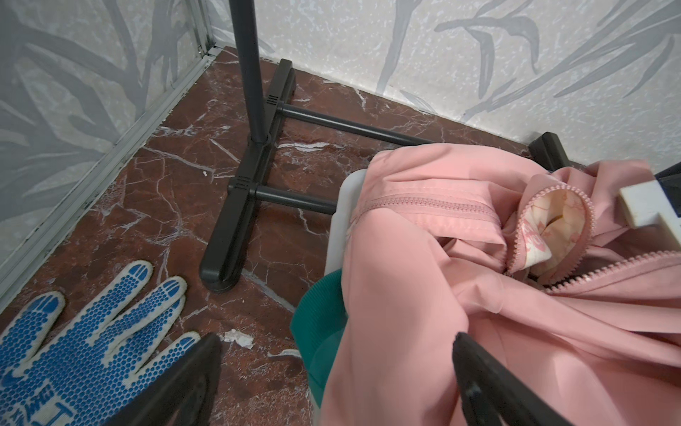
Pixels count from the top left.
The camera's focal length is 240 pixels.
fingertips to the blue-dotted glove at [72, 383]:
27.8cm
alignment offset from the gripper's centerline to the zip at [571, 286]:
right 17.0cm / down 3.7cm
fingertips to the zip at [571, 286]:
18.8cm
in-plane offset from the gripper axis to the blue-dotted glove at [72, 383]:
left 23.6cm / down 13.4cm
